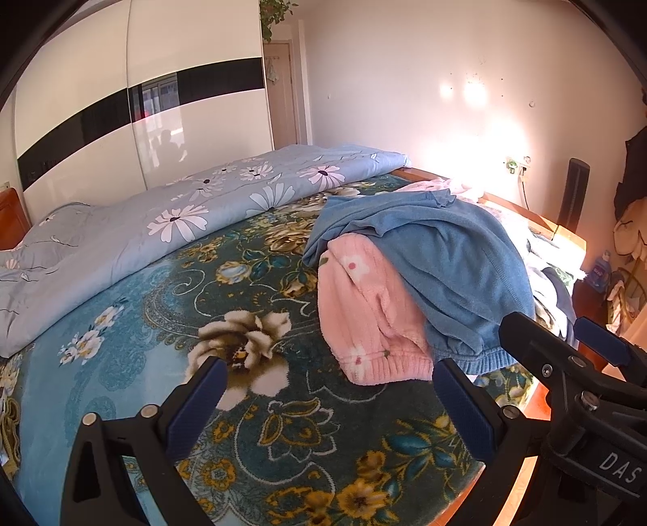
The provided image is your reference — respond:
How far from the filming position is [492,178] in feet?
4.72

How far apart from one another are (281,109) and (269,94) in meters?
0.30

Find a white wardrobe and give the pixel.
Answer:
(142,113)

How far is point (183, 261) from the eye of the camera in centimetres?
51.1

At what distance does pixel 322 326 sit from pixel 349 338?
0.113ft

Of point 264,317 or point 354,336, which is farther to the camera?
point 264,317

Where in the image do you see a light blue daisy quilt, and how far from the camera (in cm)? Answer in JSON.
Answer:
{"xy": [162, 219], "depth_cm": 60.1}

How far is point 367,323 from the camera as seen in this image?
250mm

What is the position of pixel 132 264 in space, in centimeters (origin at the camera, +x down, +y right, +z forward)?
(-5.2, -49.5, 48.6)

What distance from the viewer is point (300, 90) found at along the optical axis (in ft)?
8.86

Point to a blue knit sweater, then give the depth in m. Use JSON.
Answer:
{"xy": [453, 259], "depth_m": 0.226}

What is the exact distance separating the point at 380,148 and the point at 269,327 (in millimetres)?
2515

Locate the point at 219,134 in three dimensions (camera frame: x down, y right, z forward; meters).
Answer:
(-1.114, -0.806, 1.470)

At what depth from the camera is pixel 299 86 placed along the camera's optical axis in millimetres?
2675

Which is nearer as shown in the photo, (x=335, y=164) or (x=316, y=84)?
(x=335, y=164)

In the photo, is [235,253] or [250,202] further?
[250,202]

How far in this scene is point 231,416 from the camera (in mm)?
231

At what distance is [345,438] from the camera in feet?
0.69

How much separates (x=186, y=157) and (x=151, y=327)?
1.63m

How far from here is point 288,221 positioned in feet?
2.00

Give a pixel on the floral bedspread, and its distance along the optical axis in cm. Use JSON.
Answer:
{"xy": [251, 397], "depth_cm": 25.0}
